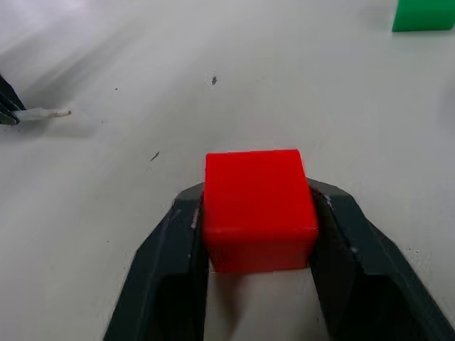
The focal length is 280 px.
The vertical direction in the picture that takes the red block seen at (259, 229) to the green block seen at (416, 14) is up.
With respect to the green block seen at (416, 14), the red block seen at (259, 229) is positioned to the left in the frame.
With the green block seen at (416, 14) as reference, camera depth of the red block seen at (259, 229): closer.
